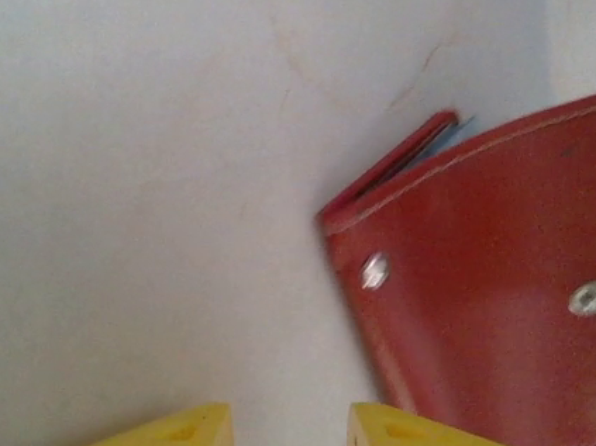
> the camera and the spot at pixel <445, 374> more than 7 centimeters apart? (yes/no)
Yes.
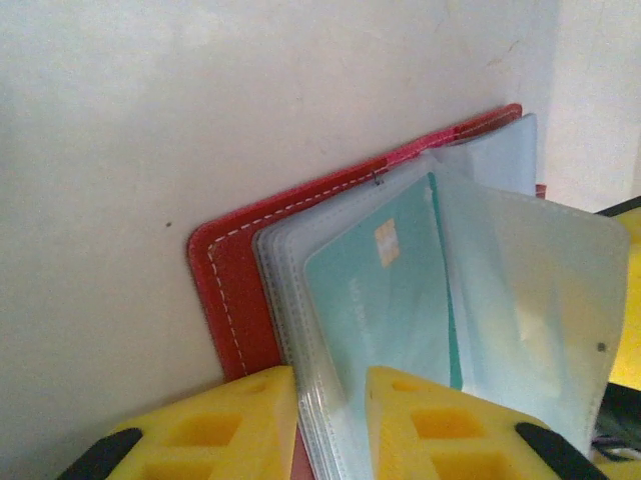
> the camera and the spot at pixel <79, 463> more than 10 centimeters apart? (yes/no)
No.
